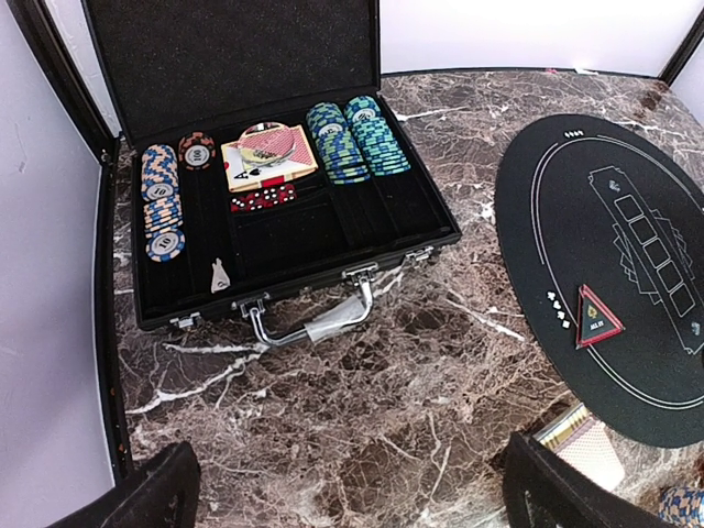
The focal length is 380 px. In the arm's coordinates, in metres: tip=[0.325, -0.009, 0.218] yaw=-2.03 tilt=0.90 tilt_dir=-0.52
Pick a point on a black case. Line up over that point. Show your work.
Black case: pixel (216, 68)
Spot straight below the gripper: (333, 454)
Offset right in the image ~ -0.125 m
Offset up in the image ~ 0.347 m
Image right, in the arm's axes = (cos(yaw), sin(yaw)) = (cos(-2.03), sin(-2.03)) = (-0.443, -0.896)
Image up, in the arm's axes = (-sin(yaw), cos(yaw)) = (0.896, -0.443)
Move = offset right * image right + offset up * image up = -0.125 * (-0.443, -0.896) + 0.347 * (0.896, -0.443) = (0.366, -0.042) m
Goal = tip + move = (0.325, -0.009) + (0.366, -0.042) = (0.691, -0.051) m
Distance to move = sqrt(0.366**2 + (-0.042)**2) = 0.368 m
Lined up before the move (within 0.02 m)? 0.368 >= 0.02, so no
